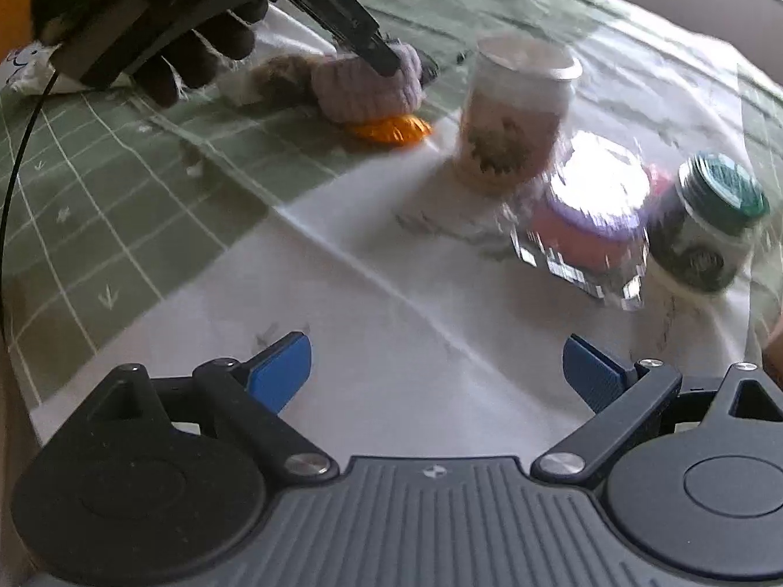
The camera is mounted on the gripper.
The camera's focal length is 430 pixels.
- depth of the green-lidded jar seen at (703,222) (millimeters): 231
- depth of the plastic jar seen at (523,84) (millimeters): 249
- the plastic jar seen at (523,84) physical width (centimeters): 7
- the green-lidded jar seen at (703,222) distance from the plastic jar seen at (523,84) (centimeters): 14
